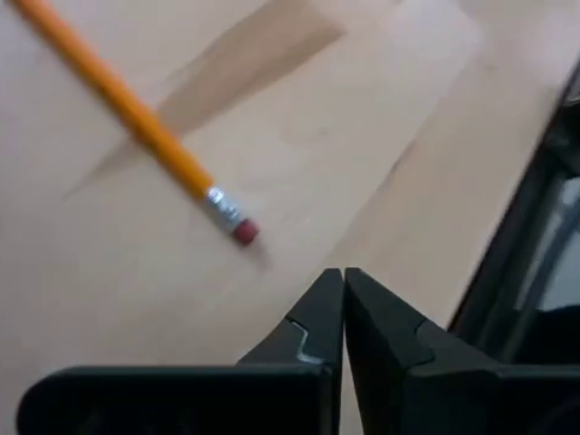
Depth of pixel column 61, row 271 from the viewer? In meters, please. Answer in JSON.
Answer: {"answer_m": 0.111}
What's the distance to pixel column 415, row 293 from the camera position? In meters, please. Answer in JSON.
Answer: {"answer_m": 0.143}
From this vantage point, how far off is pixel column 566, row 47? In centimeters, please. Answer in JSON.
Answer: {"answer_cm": 22.9}
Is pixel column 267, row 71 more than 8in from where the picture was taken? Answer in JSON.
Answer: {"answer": false}
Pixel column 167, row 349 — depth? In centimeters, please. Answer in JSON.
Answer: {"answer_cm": 11.3}
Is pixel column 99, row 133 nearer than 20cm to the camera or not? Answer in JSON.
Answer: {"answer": true}
